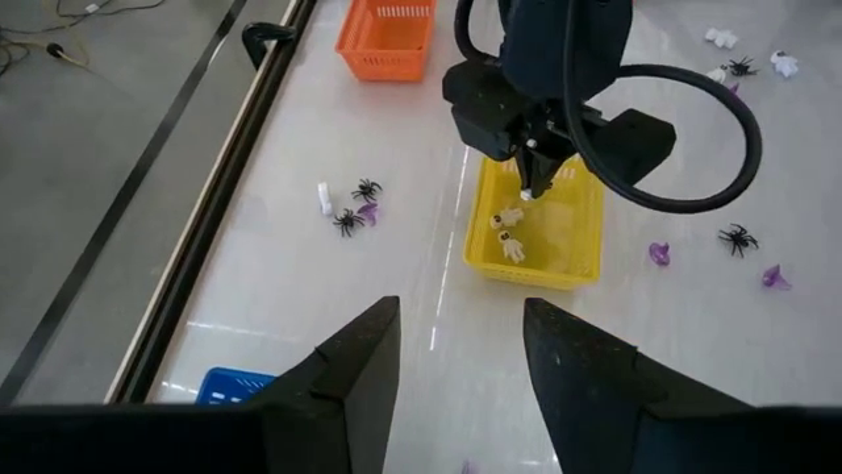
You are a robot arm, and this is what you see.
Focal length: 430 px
Would a sideways shift to the camera's right take the gripper away from or toward the small black spider located at <738, 237>? toward
If the gripper shifted slightly left, as seen from its camera, would its distance to the small black spider located at <738, 237> become larger or smaller? larger
